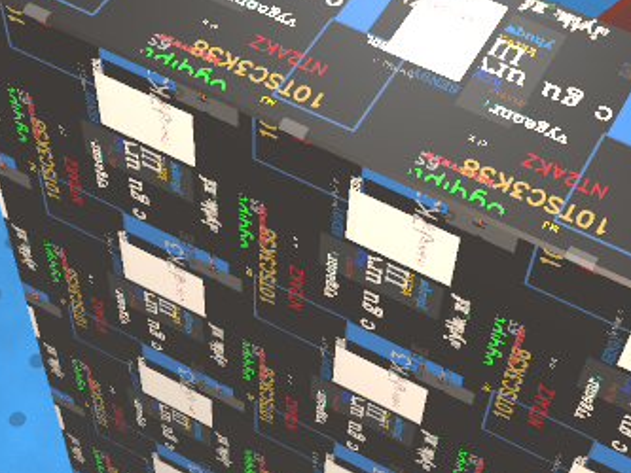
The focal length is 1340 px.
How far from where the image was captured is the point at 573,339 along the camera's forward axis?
0.25m

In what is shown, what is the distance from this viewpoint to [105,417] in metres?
0.40

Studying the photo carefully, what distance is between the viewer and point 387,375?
29.1 centimetres

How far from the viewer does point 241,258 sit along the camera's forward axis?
0.938 ft

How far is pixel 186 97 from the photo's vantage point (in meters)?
0.25

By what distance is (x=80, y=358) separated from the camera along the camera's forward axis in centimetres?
37.2

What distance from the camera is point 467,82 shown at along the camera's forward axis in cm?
25.2

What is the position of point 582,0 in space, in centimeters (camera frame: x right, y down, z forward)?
(13.6, -12.0, 69.0)

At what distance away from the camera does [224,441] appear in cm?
36.4

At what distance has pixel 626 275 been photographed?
0.747ft
